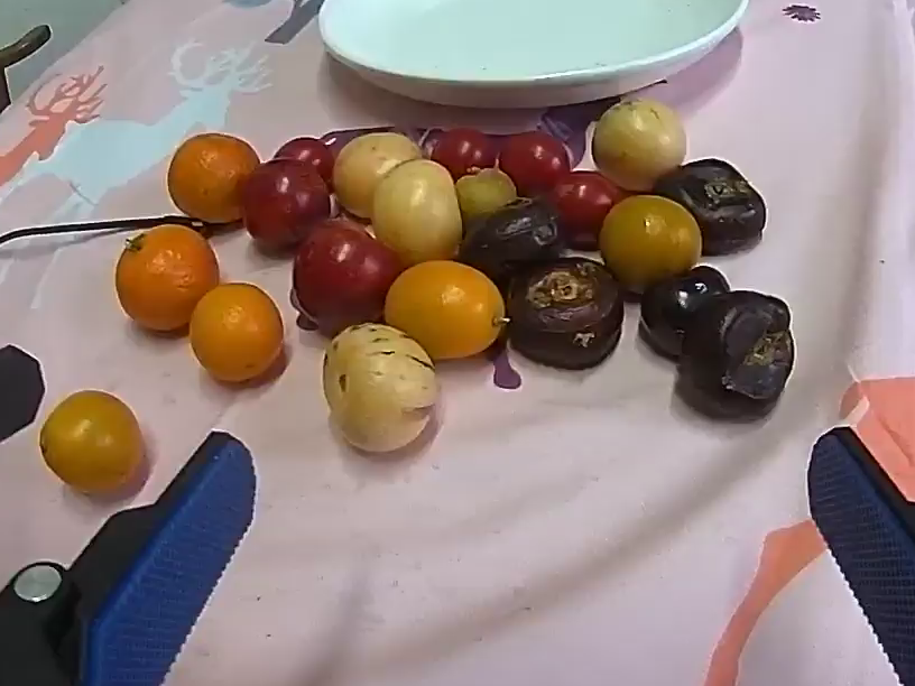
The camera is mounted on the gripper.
1. Reading the objects left to right like words in a sentence, does the dark brown wrinkled fruit at (x=563, y=309) come before or after the orange at (x=165, y=274)?
after
2. Which way should I slide the picture under the crop box to centre the orange at (x=165, y=274), right or left?
right
3. If a box is put right beside the red apple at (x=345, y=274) on its left-hand side in the picture, is it horizontally closer to the dark brown wrinkled fruit at (x=563, y=309) than the red apple is?
no
